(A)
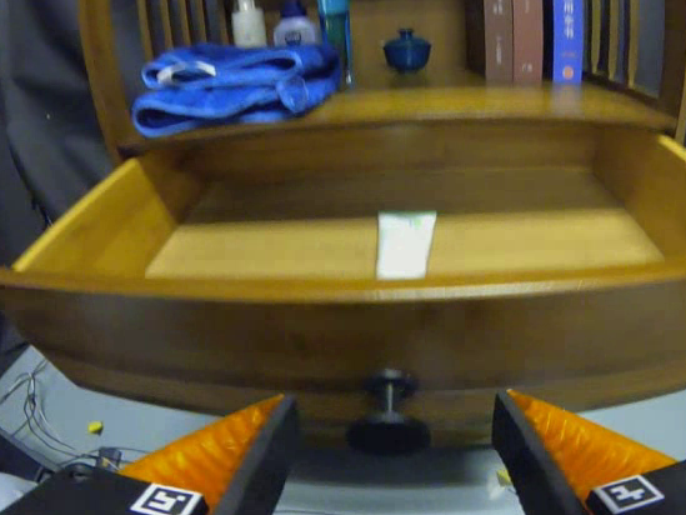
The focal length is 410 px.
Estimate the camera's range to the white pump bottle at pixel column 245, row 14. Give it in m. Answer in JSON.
{"estimate_m": 0.438}
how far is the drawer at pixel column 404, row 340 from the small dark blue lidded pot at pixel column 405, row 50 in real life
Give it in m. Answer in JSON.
{"estimate_m": 0.450}
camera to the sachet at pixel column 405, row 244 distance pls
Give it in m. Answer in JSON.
{"estimate_m": 0.359}
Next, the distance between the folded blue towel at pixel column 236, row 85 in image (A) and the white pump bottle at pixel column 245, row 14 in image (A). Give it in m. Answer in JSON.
{"estimate_m": 0.228}
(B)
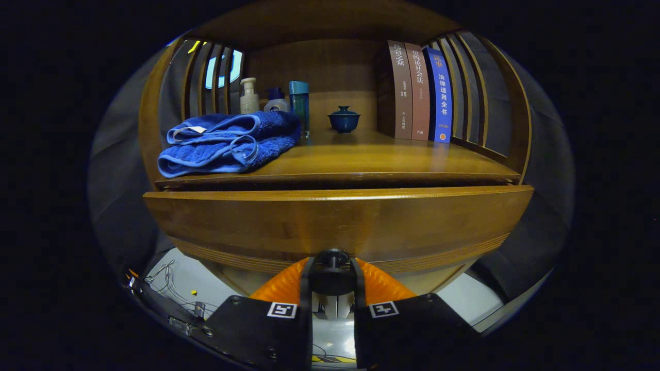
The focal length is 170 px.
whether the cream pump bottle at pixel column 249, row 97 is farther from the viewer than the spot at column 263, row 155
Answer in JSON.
{"estimate": true}
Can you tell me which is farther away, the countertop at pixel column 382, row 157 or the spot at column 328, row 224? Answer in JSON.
{"estimate": "countertop at pixel column 382, row 157"}
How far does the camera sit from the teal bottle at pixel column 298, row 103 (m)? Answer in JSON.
{"estimate_m": 0.284}
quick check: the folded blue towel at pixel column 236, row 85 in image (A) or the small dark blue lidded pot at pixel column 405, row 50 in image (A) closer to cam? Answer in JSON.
{"estimate": "folded blue towel"}
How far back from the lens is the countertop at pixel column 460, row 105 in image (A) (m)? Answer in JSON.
{"estimate_m": 0.317}
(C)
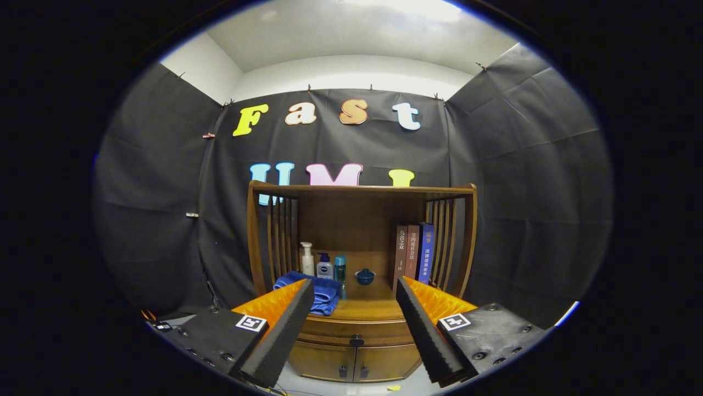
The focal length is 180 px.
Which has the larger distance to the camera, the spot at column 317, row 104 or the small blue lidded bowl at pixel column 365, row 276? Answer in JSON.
{"estimate": "spot at column 317, row 104"}
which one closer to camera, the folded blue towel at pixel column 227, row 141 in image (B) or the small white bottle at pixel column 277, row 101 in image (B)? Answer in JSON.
{"estimate": "folded blue towel"}
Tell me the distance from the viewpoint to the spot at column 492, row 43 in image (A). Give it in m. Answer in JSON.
{"estimate_m": 0.400}
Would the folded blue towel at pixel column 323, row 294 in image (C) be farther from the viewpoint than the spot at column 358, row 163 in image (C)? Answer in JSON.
{"estimate": false}
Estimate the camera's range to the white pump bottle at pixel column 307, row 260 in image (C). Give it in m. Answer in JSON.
{"estimate_m": 0.597}
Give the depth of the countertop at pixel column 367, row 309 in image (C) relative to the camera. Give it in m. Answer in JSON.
{"estimate_m": 0.432}
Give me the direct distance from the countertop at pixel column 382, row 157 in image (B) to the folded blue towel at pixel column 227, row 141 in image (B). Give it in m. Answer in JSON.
{"estimate_m": 0.163}
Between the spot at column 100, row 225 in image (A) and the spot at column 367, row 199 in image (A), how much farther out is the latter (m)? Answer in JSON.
{"estimate_m": 0.121}
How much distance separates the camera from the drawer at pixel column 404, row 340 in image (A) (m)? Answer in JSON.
{"estimate_m": 0.171}
